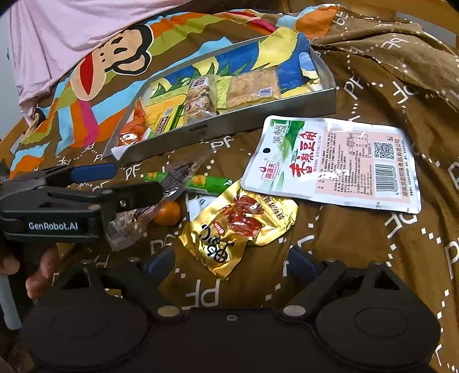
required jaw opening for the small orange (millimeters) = 24
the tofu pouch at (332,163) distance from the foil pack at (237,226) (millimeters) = 98
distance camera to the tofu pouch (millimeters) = 169
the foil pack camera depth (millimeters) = 175
